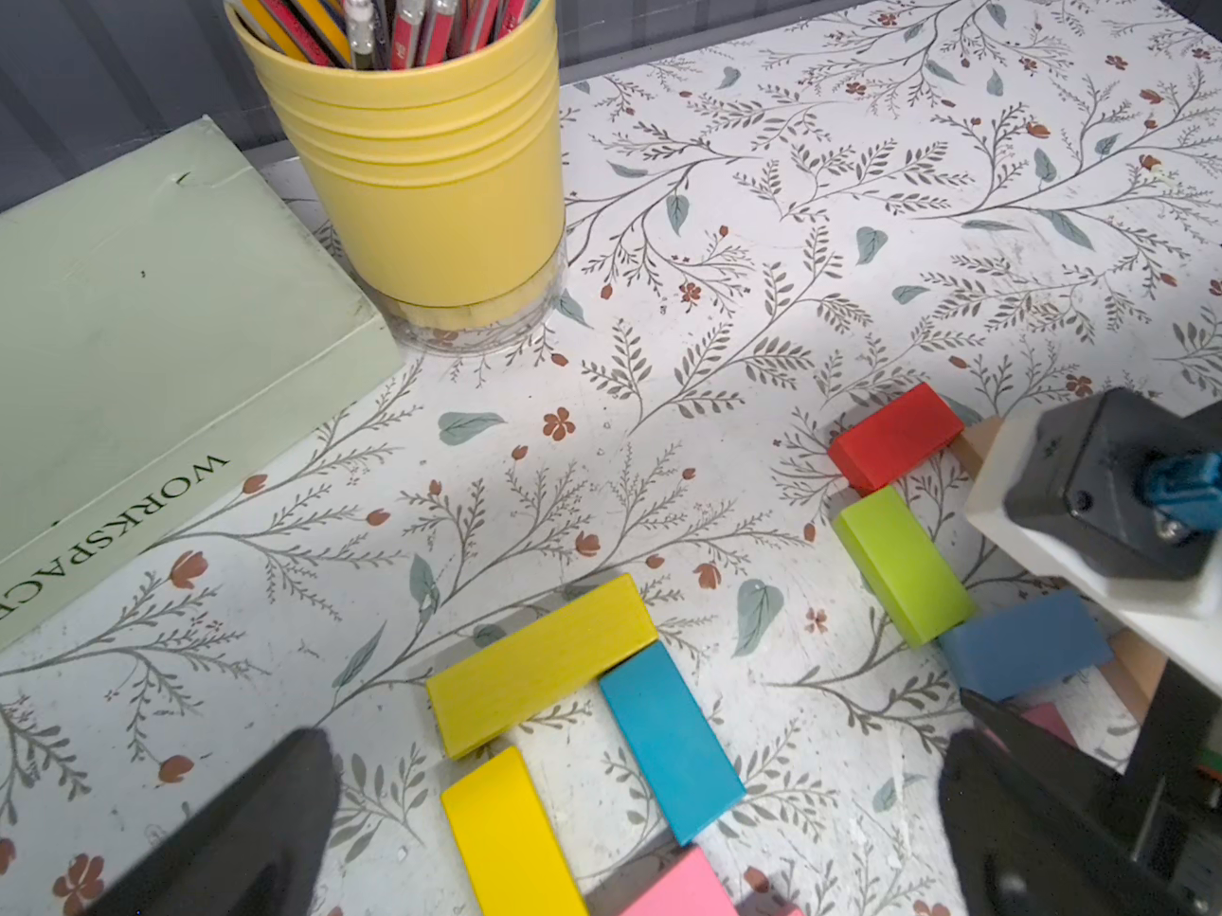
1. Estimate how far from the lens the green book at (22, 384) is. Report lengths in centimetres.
27.4 centimetres
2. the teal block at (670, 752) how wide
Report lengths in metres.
0.030 metres
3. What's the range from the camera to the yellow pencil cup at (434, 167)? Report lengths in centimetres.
23.2 centimetres
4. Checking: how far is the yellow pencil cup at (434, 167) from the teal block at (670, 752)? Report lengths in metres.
0.221 metres
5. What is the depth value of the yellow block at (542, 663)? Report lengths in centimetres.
25.2 centimetres
